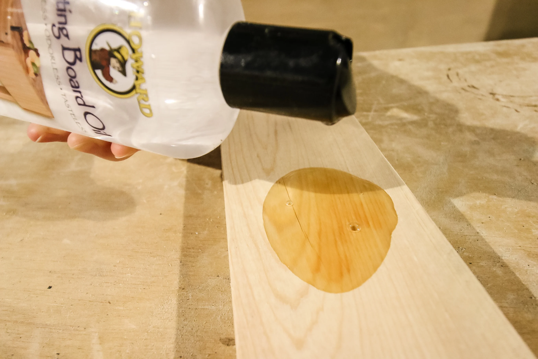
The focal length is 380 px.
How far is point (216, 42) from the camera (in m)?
0.118
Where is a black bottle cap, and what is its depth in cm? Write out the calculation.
Pixel: (289, 71)
Opposite edges: (221, 57), (353, 85)
Size in pixels = √((353 - 221)² + (85 - 57)²) = 135 px
Actual size ≈ 3.8 cm
Distance from the camera = focal length · actual size / size in pixels = 380 · 3.8 / 135 = 10.7 cm
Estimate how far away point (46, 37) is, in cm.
12.4
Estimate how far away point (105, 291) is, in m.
0.146
